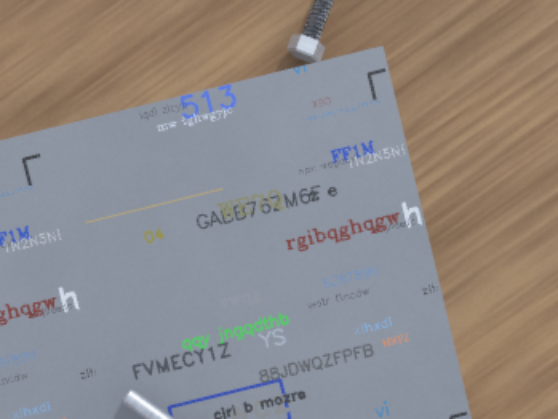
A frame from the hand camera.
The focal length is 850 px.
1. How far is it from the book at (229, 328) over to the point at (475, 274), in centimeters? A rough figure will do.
About 8 centimeters.
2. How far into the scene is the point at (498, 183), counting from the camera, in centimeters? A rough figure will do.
About 27 centimeters.
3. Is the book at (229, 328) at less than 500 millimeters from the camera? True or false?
True.
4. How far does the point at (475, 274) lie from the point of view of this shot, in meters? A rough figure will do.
About 0.26 meters.
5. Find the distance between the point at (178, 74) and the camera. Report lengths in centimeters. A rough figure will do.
About 26 centimeters.
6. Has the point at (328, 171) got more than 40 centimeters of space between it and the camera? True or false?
False.
